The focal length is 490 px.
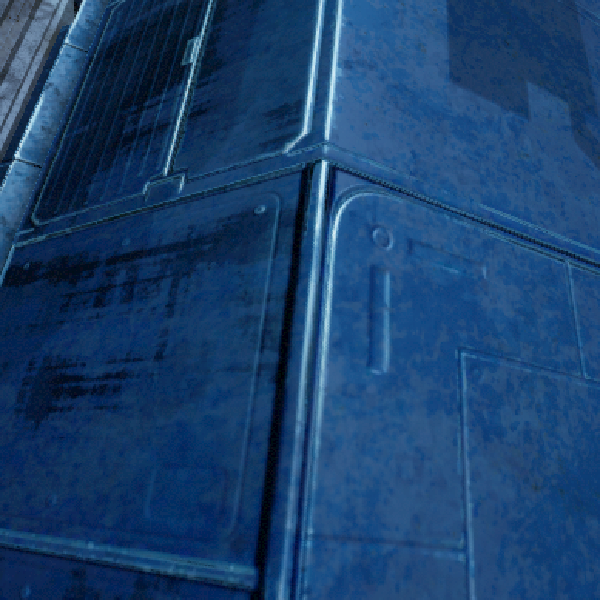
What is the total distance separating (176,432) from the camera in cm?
79

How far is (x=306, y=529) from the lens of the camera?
0.65m

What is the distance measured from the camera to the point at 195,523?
27.9 inches

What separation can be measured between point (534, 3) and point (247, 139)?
1046 mm

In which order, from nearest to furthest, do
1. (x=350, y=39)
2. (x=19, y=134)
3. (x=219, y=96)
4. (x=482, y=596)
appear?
(x=482, y=596) → (x=350, y=39) → (x=219, y=96) → (x=19, y=134)

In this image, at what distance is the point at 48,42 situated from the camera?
54.6ft

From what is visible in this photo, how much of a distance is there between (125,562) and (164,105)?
1.00m

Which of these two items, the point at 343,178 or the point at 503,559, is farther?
the point at 343,178

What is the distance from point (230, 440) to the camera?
2.41 ft

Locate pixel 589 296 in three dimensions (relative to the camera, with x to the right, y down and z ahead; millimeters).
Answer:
(632, -8, 1047)

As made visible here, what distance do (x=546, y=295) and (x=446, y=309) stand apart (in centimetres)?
27

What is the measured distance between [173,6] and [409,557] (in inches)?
59.7

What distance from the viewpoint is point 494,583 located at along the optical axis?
728 mm

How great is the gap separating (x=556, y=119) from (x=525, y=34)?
28 cm

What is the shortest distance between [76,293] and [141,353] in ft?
0.94

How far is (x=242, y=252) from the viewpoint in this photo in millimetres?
881

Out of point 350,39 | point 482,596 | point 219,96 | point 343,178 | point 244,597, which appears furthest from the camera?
point 219,96

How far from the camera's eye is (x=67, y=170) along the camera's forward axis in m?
1.34

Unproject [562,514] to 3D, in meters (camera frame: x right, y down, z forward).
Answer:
(0.44, 0.36, 0.82)

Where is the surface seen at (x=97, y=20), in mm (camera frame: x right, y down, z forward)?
(-722, -1005, 1780)

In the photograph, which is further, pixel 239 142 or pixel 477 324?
pixel 239 142

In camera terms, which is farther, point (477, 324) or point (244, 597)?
point (477, 324)

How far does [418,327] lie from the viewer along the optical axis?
0.83 metres
